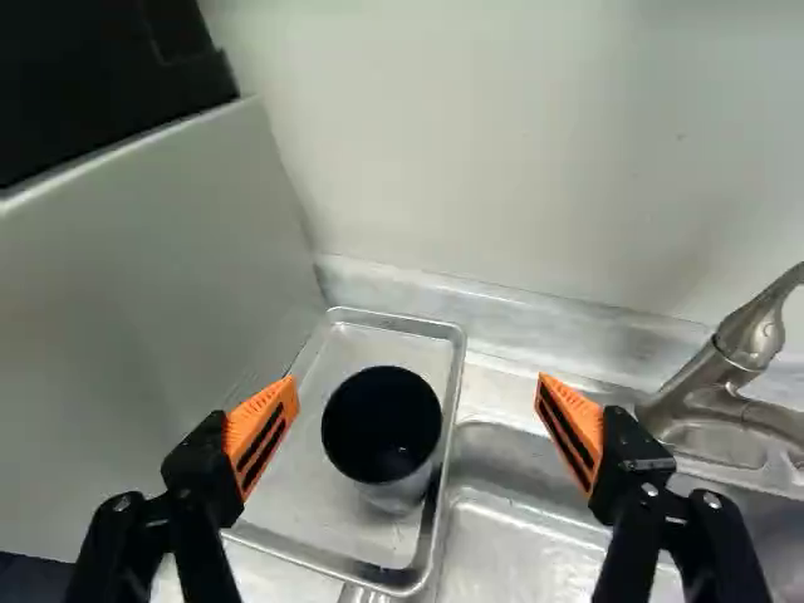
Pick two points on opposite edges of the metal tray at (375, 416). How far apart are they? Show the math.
True size ≈ 32.1 cm
Endpoints: (321, 570), (411, 318)
Size in the image = sqrt((411 - 321)^2 + (570 - 318)^2) = 268 px
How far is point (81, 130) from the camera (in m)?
0.164
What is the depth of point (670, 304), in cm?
37.8
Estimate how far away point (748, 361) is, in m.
0.259
